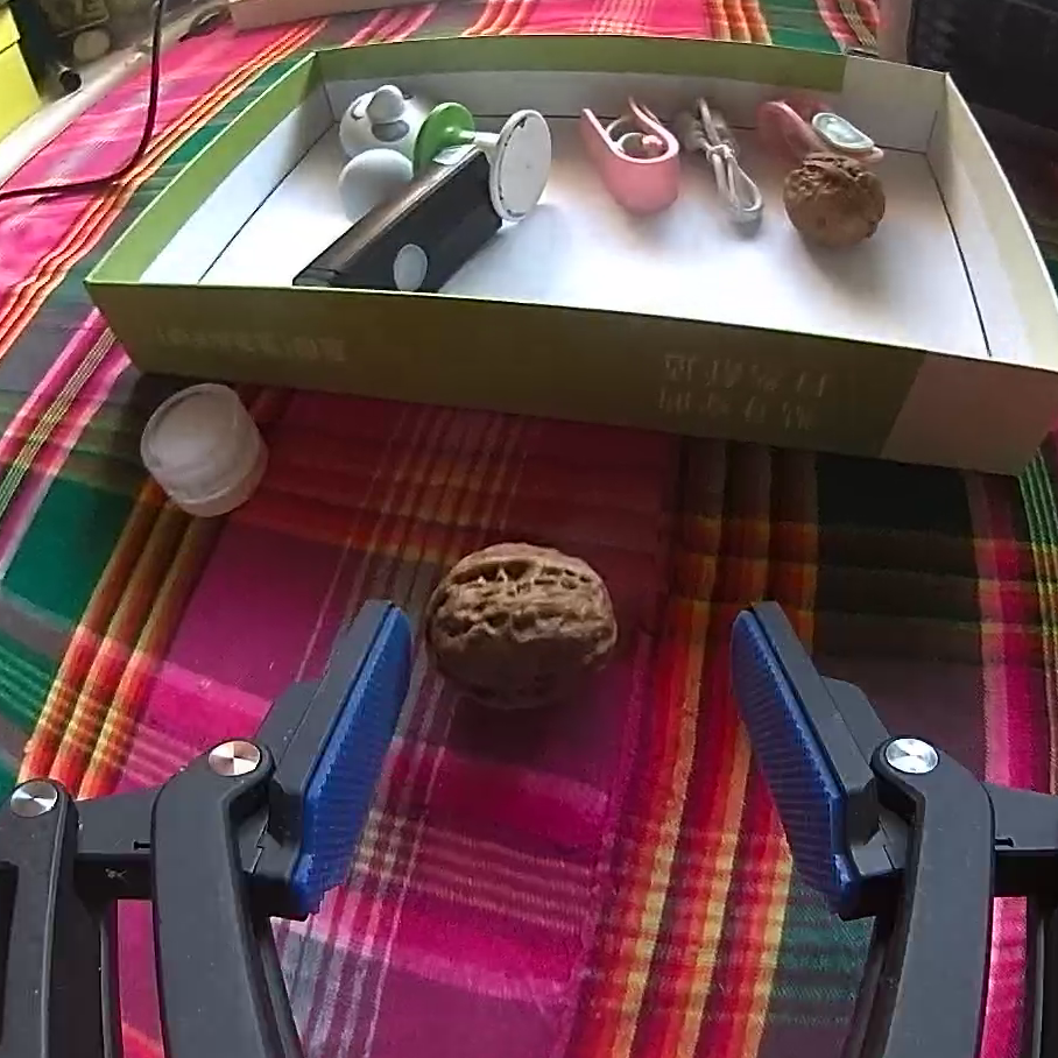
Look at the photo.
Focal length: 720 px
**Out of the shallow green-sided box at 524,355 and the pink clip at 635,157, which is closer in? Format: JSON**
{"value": "shallow green-sided box"}

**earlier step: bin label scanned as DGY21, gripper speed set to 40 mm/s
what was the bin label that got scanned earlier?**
The bin label was scanned as DGY21.

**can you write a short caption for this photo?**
An open gripper reaches toward a walnut on a bright plaid cloth, with a shallow box of small items behind it.

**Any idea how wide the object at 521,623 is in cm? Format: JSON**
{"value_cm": 3.0}

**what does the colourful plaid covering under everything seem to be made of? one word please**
fabric

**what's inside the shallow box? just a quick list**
a walnut, pink clip-like items, a bundled cable, a black block-like item, and some white and green objects

